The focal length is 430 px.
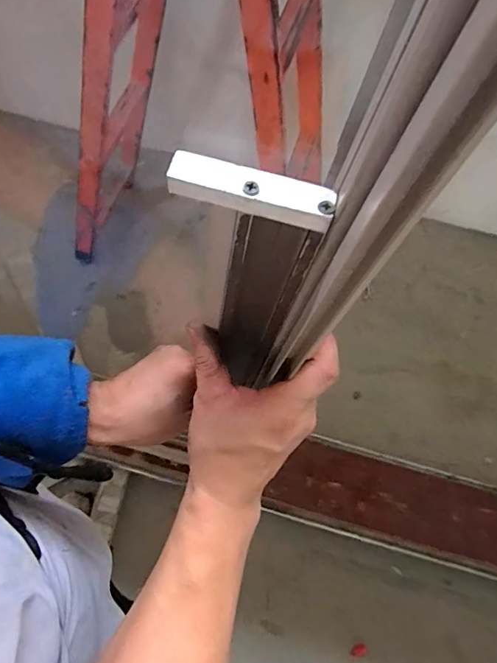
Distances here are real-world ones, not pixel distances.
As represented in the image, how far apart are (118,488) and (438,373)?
1203mm

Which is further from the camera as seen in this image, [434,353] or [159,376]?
[434,353]

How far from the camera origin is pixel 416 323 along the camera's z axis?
5.746 feet

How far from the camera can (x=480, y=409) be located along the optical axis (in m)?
1.554

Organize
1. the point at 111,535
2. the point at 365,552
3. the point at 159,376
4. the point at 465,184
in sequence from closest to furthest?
1. the point at 159,376
2. the point at 111,535
3. the point at 365,552
4. the point at 465,184

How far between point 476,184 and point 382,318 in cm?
85.1

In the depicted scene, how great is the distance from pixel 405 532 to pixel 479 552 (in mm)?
275

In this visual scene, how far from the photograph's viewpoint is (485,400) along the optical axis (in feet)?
5.159

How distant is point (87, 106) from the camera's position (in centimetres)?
101.0

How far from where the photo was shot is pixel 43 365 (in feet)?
1.136

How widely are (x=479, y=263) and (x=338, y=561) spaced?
1.370 meters

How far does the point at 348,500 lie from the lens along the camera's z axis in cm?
127.7

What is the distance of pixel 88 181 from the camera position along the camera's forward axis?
1276 mm

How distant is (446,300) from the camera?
177.9cm

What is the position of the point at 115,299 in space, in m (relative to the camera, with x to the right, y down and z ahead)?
(-0.540, -0.123, 1.681)

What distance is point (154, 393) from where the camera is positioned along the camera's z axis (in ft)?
1.167

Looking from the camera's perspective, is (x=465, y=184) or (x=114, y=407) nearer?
(x=114, y=407)

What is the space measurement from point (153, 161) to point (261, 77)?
1072 millimetres

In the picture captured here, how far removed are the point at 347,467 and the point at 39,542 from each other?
3.731 ft

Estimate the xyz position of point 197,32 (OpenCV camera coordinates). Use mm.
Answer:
(-152, -848, 1239)

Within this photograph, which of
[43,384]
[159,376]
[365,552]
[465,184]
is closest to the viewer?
[43,384]

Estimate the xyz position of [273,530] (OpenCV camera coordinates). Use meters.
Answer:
(0.071, 0.635, 1.363)
